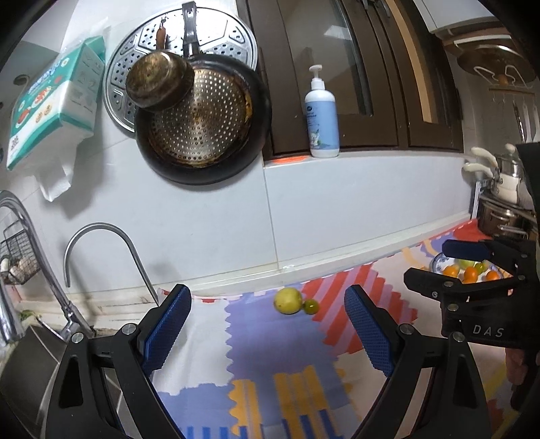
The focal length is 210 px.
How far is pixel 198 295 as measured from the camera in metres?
0.391

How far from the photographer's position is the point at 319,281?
1.356ft

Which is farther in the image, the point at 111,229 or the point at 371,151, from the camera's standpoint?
the point at 371,151

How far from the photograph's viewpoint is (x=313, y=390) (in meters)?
0.205

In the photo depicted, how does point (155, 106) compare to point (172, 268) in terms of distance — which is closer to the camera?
point (155, 106)

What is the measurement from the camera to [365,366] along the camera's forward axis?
22.0 cm

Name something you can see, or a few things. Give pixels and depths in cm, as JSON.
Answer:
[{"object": "curved faucet", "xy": [101, 226], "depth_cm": 21.5}, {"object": "pump bottle", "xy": [321, 118], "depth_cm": 33.1}, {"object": "yellow-green fruit", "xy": [288, 300], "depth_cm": 33.5}, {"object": "small green fruit", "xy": [311, 306], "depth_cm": 33.5}]

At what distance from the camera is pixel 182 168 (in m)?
0.287

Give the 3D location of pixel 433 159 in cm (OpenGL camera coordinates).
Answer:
(43.0, 18.0, -38.7)

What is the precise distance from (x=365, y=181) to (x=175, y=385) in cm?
49.8

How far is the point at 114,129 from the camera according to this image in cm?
26.5

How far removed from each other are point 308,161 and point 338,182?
0.071 meters

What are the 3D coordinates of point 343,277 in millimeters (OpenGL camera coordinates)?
(160, -101, -412)

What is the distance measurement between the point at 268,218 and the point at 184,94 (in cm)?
25.3

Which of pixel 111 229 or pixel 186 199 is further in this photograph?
pixel 186 199

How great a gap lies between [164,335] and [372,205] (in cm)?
43.3

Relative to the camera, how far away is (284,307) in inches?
13.14

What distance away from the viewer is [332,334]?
0.950 ft
